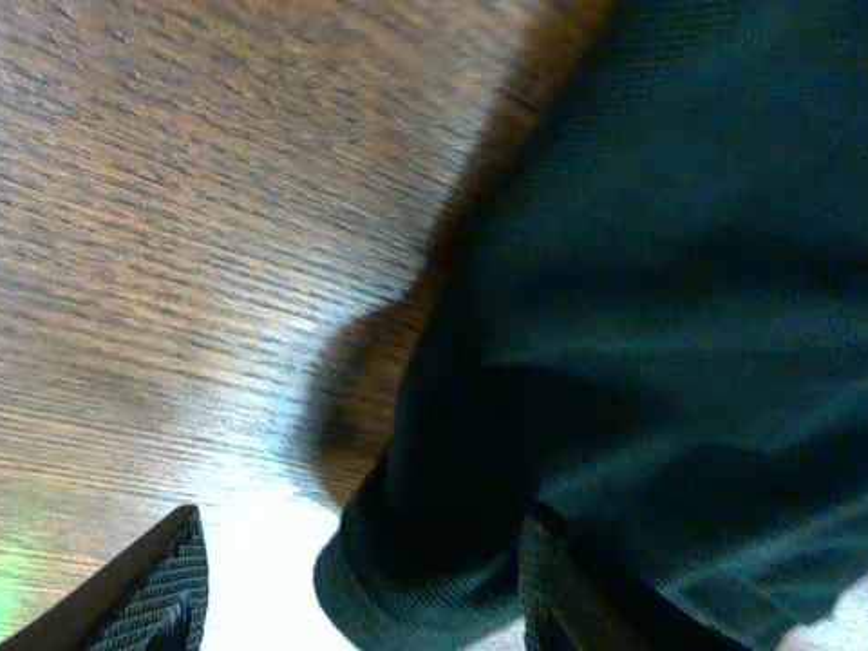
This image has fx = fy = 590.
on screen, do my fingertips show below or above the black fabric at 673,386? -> below
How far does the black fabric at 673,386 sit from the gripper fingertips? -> 61 mm
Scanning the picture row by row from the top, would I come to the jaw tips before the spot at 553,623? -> yes
